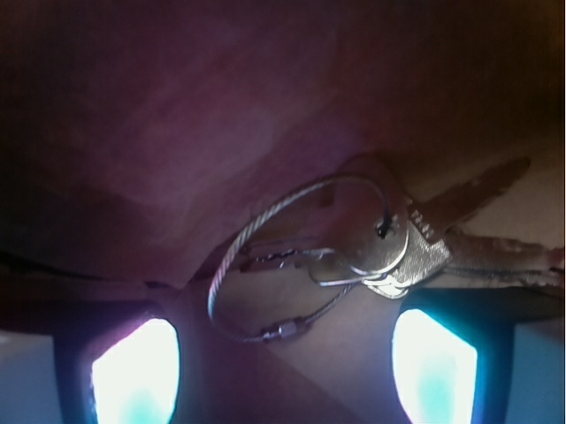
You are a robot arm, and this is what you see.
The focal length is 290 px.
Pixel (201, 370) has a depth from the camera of 100 mm.
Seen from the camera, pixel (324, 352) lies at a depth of 88 mm.
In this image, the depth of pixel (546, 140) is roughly 76 mm.
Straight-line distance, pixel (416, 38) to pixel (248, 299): 89 mm.
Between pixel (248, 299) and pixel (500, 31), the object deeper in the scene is pixel (248, 299).
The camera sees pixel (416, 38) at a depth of 63 mm.
